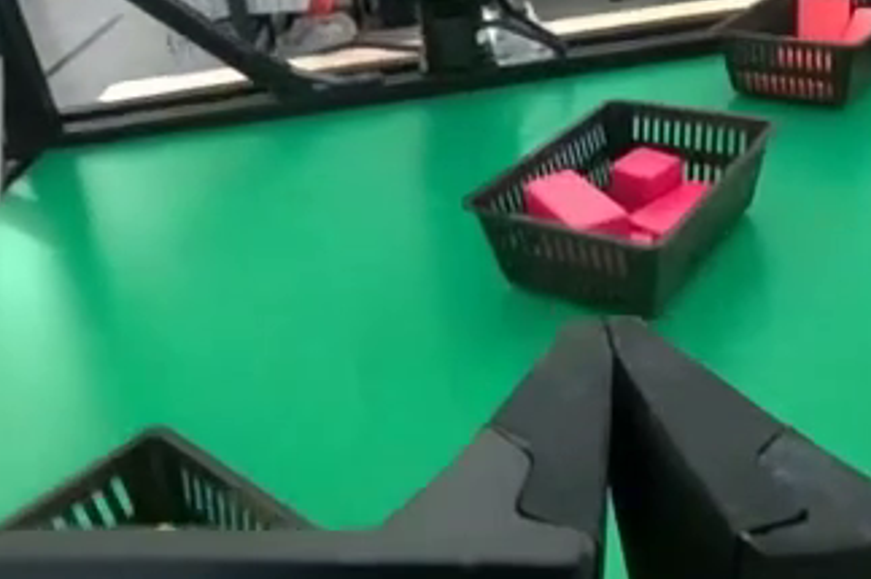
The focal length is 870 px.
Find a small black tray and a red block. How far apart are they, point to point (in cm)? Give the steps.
Small black tray: at (616, 276), depth ~ 40.8 cm
Red block: at (648, 171), depth ~ 49.5 cm
Gap in the image plane ~ 5.9 cm
Depth gap = 49.5 - 40.8 = 8.7 cm
Total distance = sqrt(gap in the image plane**2 + depth gap**2) = sqrt(5.9**2 + 8.7**2) = 10.5 cm
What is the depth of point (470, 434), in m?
0.363
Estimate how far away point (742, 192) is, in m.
0.473
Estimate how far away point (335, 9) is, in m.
3.319
